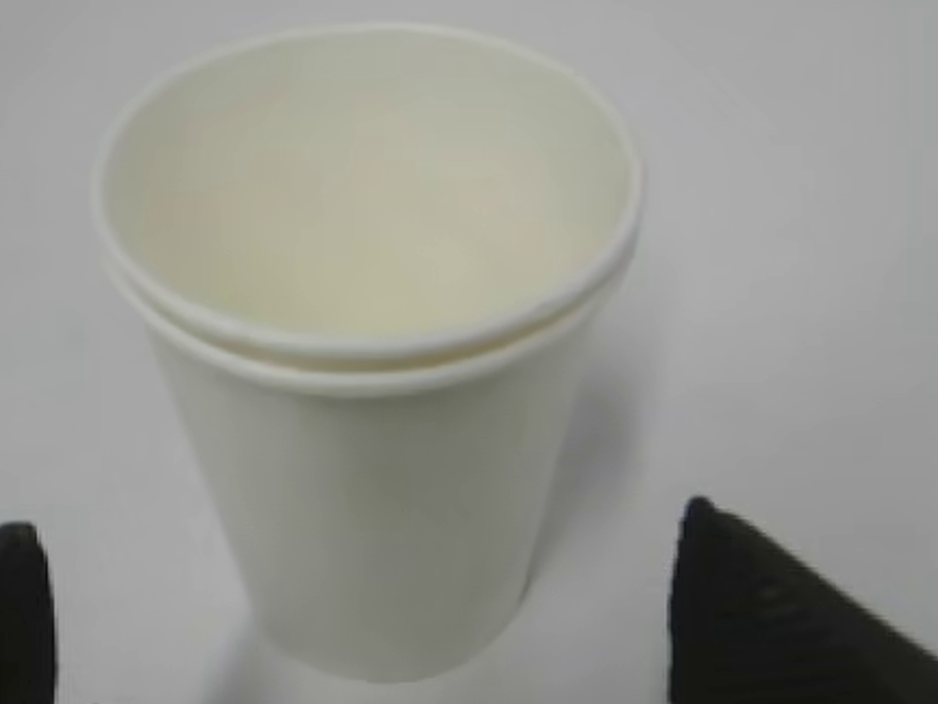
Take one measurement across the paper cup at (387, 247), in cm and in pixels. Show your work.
Physical size ≈ 9.6 cm
Endpoints: (296, 32), (526, 574)
Apparent size = √((526 − 296)² + (574 − 32)²) = 589 px
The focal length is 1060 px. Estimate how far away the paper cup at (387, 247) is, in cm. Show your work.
Depth = focal length × physical size / apparent size = 1060 × 9.6 / 589 = 17.3 cm
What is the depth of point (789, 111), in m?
0.307
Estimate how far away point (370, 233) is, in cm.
17.4
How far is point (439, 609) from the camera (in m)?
0.167
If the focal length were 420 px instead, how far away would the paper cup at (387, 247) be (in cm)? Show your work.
Depth = focal length × physical size / apparent size = 420 × 9.6 / 589 = 6.8 cm
